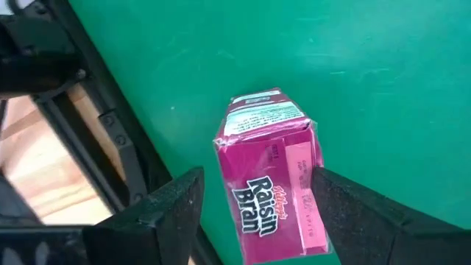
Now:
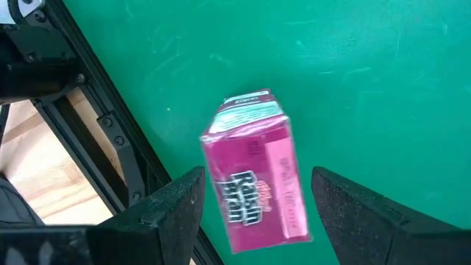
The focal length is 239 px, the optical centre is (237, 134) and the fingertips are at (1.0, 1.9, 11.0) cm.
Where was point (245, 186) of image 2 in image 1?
[261, 193]
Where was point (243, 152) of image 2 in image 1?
[260, 157]
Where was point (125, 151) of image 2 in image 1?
[127, 150]
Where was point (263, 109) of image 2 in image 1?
[281, 110]
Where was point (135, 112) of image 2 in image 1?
[138, 111]
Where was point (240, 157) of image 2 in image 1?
[257, 162]
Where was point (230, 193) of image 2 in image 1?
[246, 202]
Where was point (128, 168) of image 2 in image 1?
[129, 168]
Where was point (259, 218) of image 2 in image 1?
[274, 227]
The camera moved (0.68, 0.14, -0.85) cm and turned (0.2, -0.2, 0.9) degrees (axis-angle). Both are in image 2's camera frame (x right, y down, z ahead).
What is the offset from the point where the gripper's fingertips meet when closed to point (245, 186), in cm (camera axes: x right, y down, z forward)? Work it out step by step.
In image 1: (261, 193)
Lens distortion: small
Corrected for the turn = (261, 193) rotated by (-0.2, 0.2, -0.9) degrees = (263, 194)
Shift in x = 263 - 245 = 18 px
Pixels from centre = 263 - 237 = 26 px
Depth = (focal length * move right - pixels from centre * move ahead) / shift = (239 * 0.68 - 26 * (-0.85)) / 18 = (162.52 - (-22.1)) / 18 = 184.62 / 18 = 10.3 cm
Right of the camera = (x - centre x) * depth / focal length = (245 - 237) * 10.3 / 239 = 0.3 cm
Down from the camera = (y - centre y) * depth / focal length = (186 - 134) * 10.3 / 239 = 2.2 cm
Offset = (right, down, depth) - fingertips = (0.3, 2.2, 10.3) - (1.0, 1.9, 11.0) = (-0.7, 0.3, -0.7) cm
Would the fingertips close on that exact spot? yes
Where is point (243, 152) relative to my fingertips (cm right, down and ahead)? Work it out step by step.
In image 1: (260, 157)
Lens distortion: small
Corrected for the turn = (260, 157) rotated by (-0.2, 0.2, -0.9) degrees = (261, 157)
Shift in x = 261 - 243 = 18 px
Pixels from centre = 261 - 237 = 24 px
Depth = (focal length * move right - pixels from centre * move ahead) / shift = (239 * 0.68 - 24 * (-0.85)) / 18 = (162.52 - (-20.4)) / 18 = 182.92 / 18 = 10.2 cm
Right of the camera = (x - centre x) * depth / focal length = (243 - 237) * 10.2 / 239 = 0.3 cm
Down from the camera = (y - centre y) * depth / focal length = (152 - 134) * 10.2 / 239 = 0.8 cm
Offset = (right, down, depth) - fingertips = (0.3, 0.8, 10.2) - (1.0, 1.9, 11.0) = (-0.7, -1.1, -0.8) cm
Would the fingertips close on that exact spot? maybe
